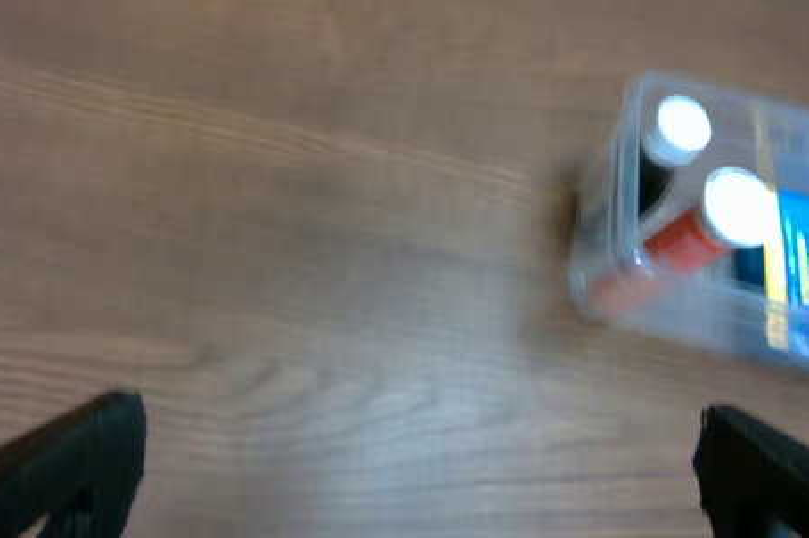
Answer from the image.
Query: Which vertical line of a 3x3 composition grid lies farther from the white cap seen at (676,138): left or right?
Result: left
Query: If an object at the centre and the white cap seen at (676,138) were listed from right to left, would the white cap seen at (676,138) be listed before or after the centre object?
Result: before
